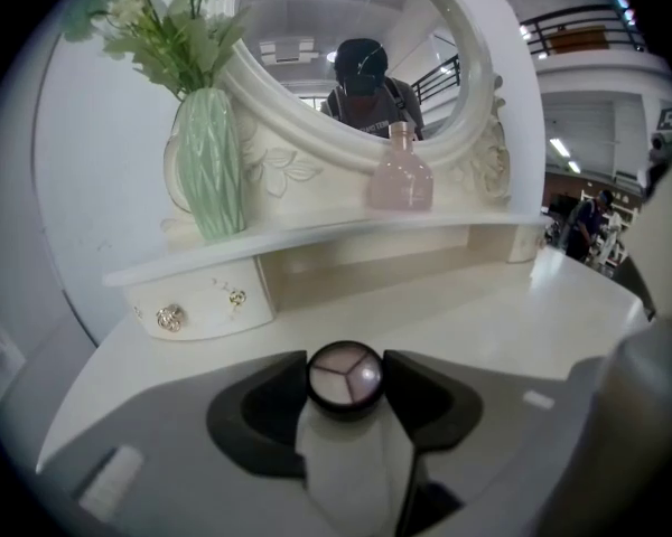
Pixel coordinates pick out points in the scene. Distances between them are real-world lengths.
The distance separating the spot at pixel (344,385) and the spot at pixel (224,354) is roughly 11.3 centimetres.
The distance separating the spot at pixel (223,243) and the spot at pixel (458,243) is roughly 36.4 centimetres.
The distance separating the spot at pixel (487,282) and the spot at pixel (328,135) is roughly 28.7 centimetres.
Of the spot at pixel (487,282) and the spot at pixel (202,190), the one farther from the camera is the spot at pixel (487,282).
